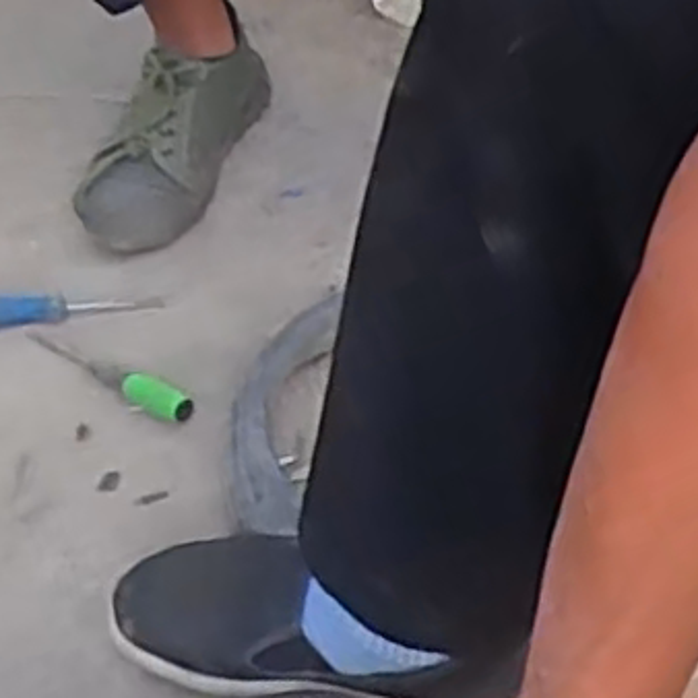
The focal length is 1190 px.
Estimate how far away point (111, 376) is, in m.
0.90
